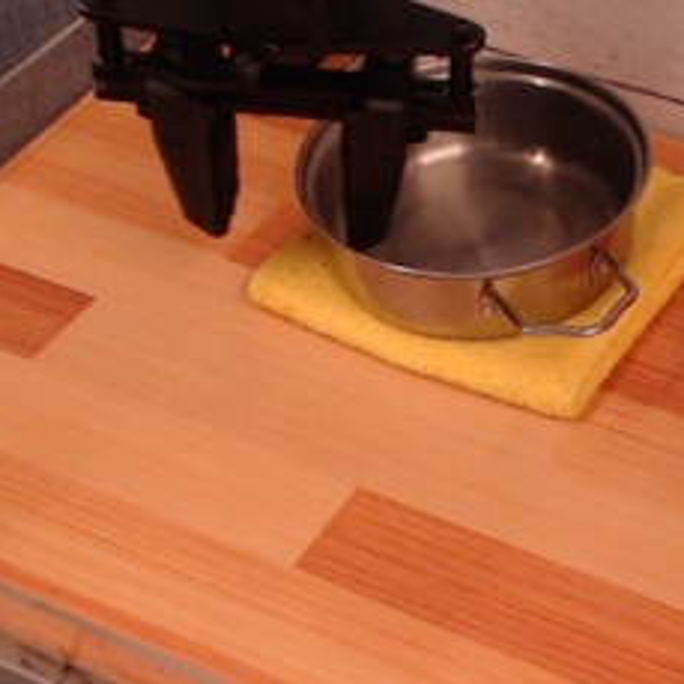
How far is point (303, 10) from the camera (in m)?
0.452
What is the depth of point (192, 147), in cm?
47.9
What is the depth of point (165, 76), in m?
0.468
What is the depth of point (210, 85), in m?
0.476
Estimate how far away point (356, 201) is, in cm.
49.1
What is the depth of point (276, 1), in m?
0.450
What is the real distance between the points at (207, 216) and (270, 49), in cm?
6.1
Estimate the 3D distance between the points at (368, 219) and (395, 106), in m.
0.039
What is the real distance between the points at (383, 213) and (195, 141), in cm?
5.3
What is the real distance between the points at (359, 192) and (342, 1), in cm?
5.1
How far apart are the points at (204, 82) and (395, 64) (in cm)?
5.0
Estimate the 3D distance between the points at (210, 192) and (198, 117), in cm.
2.5
